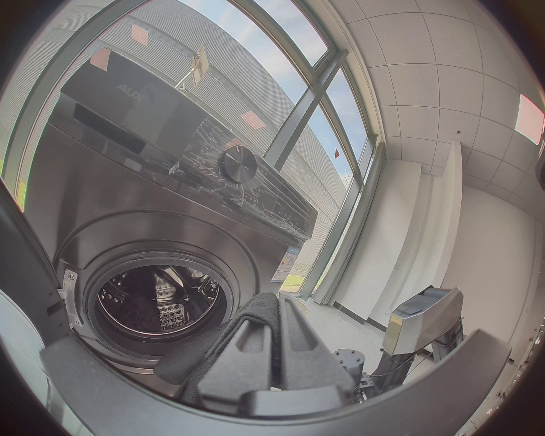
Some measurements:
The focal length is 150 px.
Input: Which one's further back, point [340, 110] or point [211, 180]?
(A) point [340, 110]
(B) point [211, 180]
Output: (A) point [340, 110]
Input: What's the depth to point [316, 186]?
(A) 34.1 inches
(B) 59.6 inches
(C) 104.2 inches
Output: (B) 59.6 inches
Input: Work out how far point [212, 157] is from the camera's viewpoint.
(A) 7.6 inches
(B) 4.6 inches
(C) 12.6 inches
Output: (A) 7.6 inches
